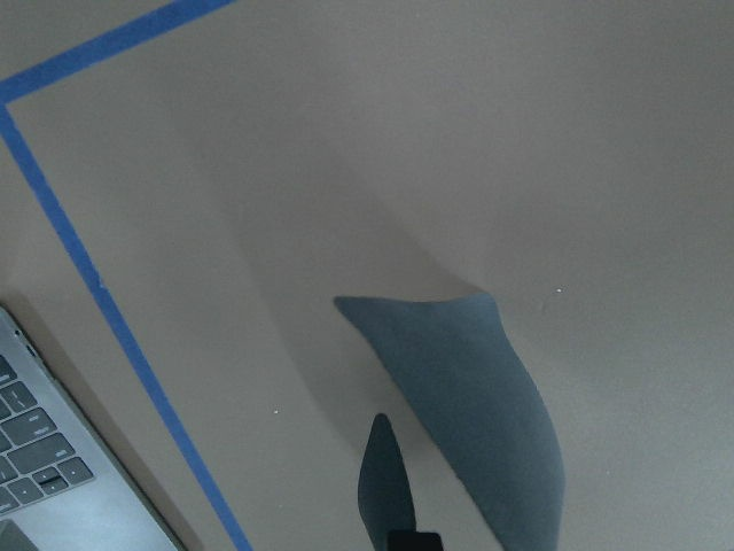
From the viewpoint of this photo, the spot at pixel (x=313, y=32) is 0.23 meters away.
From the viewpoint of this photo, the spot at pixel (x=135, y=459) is 0.32 meters away.
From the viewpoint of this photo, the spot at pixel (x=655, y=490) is 0.31 meters away.
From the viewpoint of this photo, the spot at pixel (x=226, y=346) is 0.29 meters away.
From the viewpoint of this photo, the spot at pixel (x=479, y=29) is 0.23 meters away.
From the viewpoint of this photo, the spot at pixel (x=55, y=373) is 0.30 meters away.
